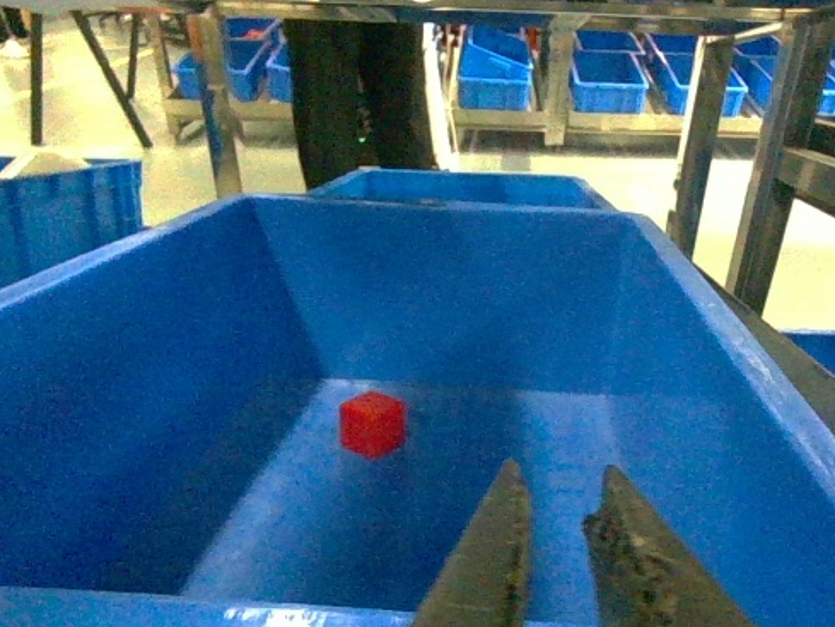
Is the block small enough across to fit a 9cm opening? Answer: yes
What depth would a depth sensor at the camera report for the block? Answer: Looking through the camera, the block is about 50.5cm away.
